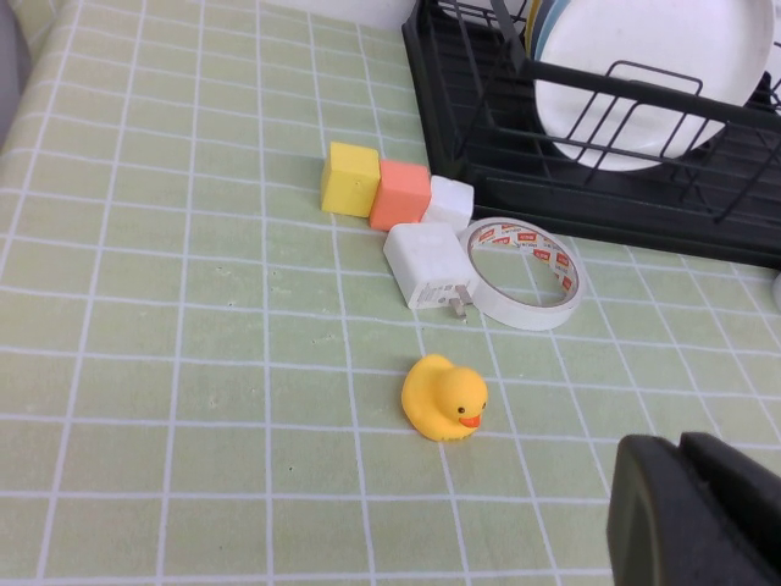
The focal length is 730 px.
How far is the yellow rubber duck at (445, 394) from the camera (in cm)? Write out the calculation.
Real size ≈ 4.1 cm
Edges: (426, 436), (458, 367)
Apparent size = √((458 − 426)² + (436 − 367)²) = 76 px
Distance from the camera = focal length × real size / apparent size = 730 × 4.1 / 76 = 39.4 cm
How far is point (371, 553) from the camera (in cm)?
35.6
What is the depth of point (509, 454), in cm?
41.8
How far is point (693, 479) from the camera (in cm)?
9.4
